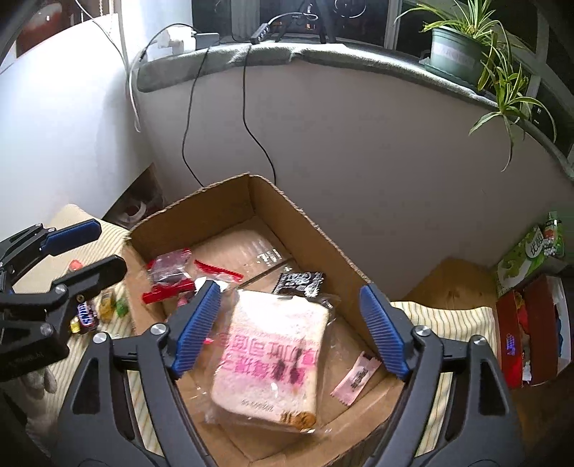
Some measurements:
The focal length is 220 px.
* **pixel of the pink sachet:** (355, 377)
* **cardboard box pixel:** (215, 212)
* **depth of the spot at (227, 222) (centimeters):** 25.7
* **est. distance the spot at (275, 290) to the spot at (263, 277) (centimeters):** 2.5
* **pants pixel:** Not in the image.
